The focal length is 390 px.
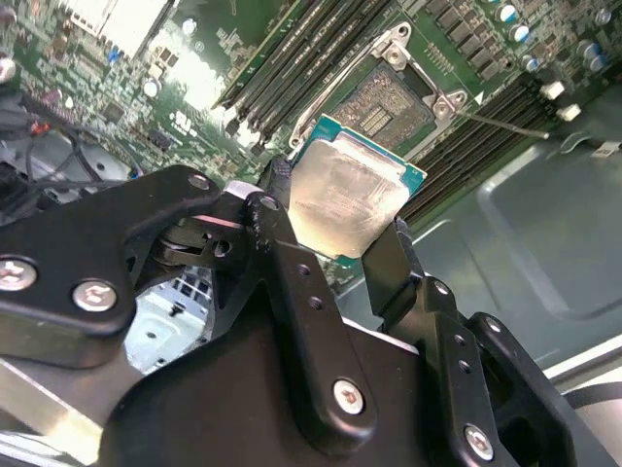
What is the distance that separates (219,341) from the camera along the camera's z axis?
70 millimetres

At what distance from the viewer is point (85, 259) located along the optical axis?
66 mm

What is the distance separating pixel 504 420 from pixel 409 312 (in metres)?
0.04

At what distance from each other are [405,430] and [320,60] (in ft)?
0.70

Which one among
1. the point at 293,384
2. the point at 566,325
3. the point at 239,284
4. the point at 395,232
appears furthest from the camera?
the point at 566,325

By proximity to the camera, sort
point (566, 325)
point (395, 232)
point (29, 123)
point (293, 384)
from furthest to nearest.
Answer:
point (29, 123) > point (566, 325) > point (395, 232) > point (293, 384)

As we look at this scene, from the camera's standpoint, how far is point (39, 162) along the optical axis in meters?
0.27

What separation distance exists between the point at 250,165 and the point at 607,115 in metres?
0.23

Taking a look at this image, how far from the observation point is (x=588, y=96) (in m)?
0.24

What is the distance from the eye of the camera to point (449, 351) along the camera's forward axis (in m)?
0.09

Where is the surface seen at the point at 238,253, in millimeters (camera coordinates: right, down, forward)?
(-20, 6, 109)

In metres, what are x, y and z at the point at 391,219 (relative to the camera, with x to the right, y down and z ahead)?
(0.031, -0.005, 0.147)

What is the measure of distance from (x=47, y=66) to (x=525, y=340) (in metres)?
0.32

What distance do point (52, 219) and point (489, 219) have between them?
0.25m

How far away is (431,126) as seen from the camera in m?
0.25

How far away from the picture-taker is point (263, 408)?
0.06 metres

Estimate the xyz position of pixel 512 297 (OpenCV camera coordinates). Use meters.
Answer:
(0.111, 0.036, 0.209)

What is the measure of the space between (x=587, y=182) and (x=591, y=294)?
0.07 m

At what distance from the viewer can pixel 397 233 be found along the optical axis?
142mm

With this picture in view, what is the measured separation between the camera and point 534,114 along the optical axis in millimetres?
245

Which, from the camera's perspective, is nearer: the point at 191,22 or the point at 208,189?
the point at 208,189

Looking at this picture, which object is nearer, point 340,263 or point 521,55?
point 340,263
